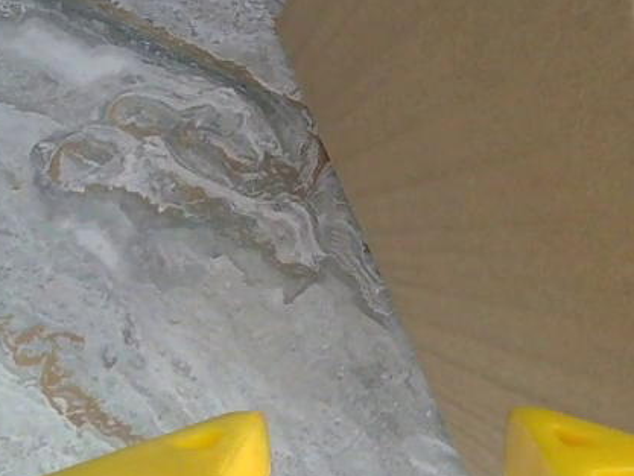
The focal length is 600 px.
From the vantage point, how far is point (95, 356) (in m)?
0.210

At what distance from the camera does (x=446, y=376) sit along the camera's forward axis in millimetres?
211

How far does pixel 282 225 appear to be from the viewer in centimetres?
22.5

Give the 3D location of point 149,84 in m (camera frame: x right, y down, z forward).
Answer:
(-0.059, -0.054, 0.215)

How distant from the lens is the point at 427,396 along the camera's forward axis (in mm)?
238

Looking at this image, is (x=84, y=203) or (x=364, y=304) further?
(x=364, y=304)

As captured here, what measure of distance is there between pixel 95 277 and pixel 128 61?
7.6 cm

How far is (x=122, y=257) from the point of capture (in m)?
0.212

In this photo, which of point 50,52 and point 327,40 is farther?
point 50,52

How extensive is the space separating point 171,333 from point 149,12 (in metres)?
0.114

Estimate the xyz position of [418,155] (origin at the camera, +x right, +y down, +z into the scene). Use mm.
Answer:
(26, -21, 152)

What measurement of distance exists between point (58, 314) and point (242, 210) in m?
0.070

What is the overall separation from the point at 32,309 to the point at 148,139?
6.8cm

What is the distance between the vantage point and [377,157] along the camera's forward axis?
18.0 centimetres

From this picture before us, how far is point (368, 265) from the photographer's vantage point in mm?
232

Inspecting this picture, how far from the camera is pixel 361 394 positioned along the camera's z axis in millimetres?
231

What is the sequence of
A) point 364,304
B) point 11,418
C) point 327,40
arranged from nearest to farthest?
point 327,40
point 11,418
point 364,304

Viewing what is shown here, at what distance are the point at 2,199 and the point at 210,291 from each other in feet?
0.241

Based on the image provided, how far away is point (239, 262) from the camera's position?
0.725 ft

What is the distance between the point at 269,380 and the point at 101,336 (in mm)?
60

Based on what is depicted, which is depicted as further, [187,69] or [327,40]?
[187,69]

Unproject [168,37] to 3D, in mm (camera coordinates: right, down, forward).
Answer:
(-53, -72, 216)

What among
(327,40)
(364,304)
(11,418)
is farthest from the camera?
(364,304)
